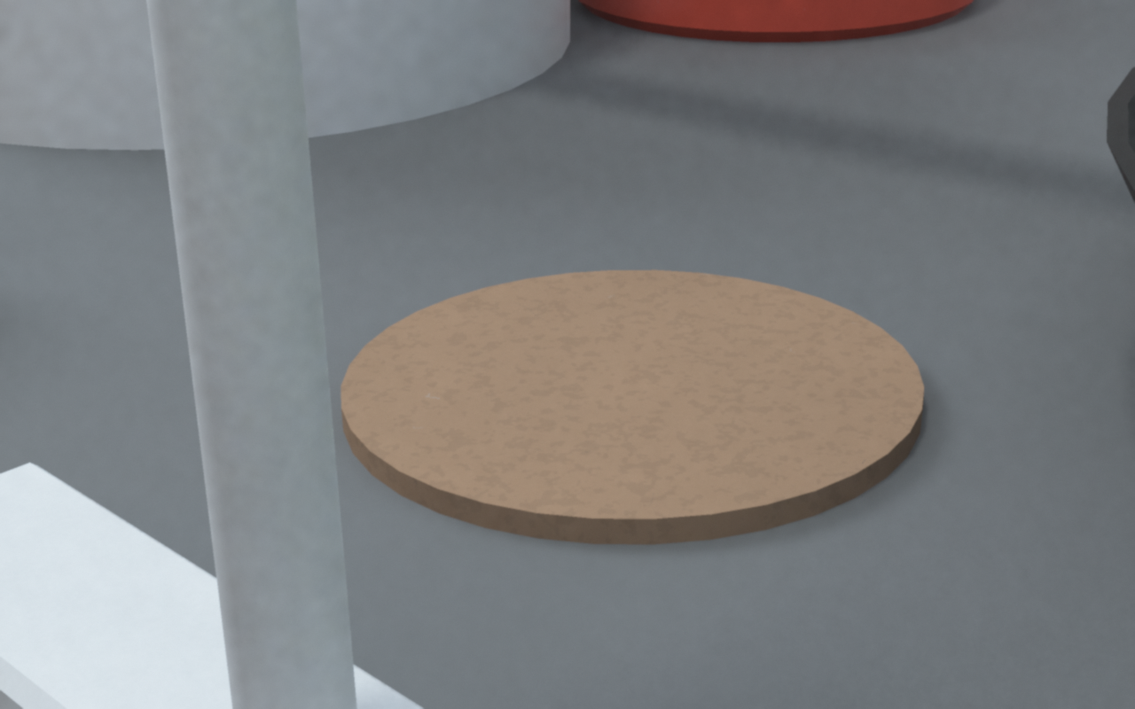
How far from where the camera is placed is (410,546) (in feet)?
0.786

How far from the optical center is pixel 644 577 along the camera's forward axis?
231 mm

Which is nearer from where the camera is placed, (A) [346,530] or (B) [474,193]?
(A) [346,530]

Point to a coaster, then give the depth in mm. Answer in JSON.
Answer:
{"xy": [632, 407], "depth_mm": 268}

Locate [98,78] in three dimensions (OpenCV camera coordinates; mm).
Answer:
(-107, -63, 401)

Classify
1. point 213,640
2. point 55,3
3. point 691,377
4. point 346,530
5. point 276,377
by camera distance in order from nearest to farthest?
point 276,377, point 213,640, point 346,530, point 691,377, point 55,3

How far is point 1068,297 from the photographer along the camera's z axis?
315 mm

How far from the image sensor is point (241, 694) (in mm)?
171

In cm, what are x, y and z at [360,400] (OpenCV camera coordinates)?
(-3.2, 0.7, 27.3)

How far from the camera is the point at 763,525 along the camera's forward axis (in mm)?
241

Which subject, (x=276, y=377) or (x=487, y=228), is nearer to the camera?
(x=276, y=377)

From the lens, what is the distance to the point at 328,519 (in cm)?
16.5

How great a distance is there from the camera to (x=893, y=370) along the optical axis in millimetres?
278

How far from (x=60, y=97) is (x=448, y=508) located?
20.4 cm

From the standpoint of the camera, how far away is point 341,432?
0.272 m

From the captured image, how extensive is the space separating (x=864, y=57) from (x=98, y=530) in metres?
0.302

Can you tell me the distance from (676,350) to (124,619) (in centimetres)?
11.4

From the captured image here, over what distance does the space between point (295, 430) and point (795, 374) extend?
0.439 feet
